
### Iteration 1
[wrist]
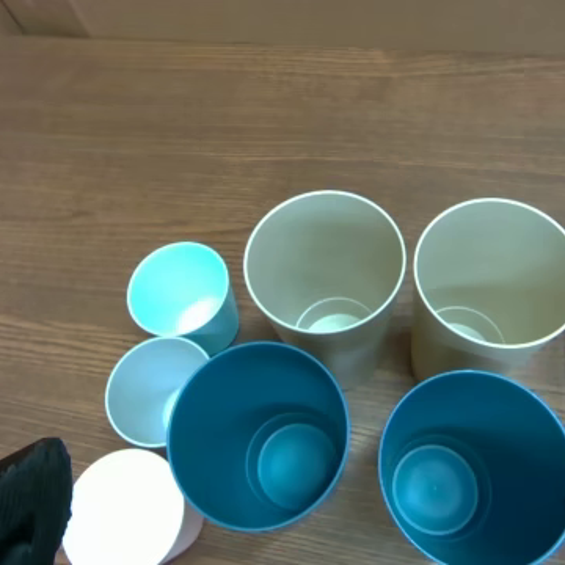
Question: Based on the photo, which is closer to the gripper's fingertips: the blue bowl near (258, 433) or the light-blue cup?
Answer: The blue bowl.


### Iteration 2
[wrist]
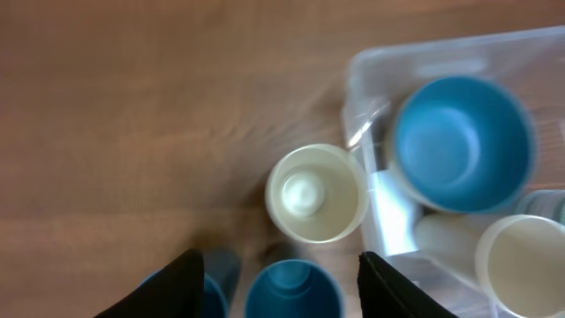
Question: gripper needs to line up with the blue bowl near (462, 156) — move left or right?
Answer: Right.

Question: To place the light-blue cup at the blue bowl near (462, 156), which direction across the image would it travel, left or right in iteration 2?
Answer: Right.

